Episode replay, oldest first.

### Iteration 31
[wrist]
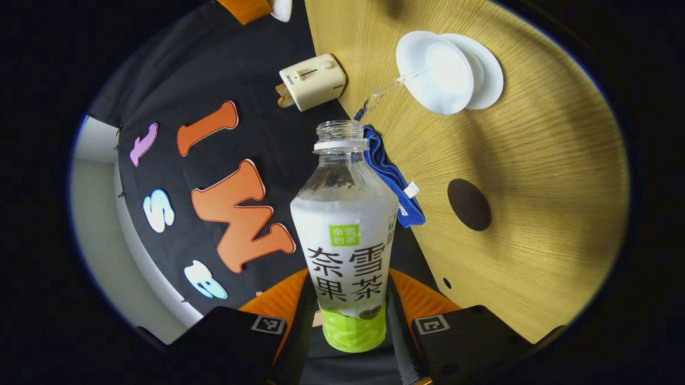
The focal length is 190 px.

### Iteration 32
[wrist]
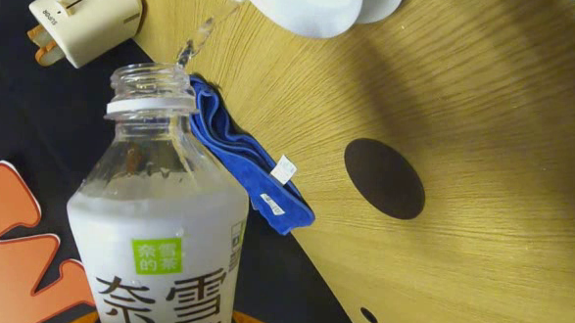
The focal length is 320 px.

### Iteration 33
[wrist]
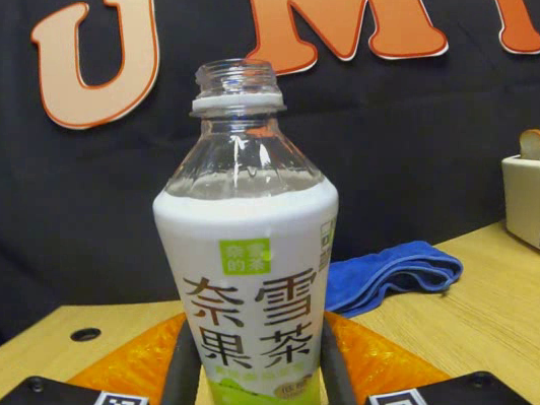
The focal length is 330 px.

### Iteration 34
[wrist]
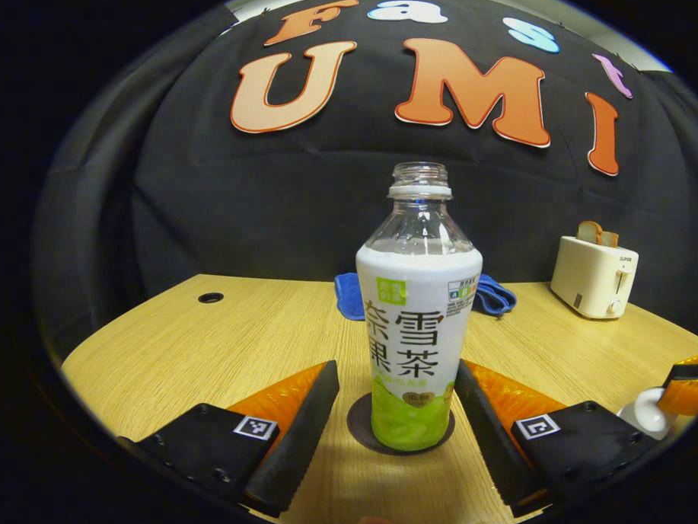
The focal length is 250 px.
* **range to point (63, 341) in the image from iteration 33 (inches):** 15.4
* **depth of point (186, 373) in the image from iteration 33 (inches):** 3.8
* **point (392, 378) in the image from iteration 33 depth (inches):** 3.3
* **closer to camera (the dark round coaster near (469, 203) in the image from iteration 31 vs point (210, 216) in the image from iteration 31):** dark round coaster near (469, 203) in the image from iteration 31
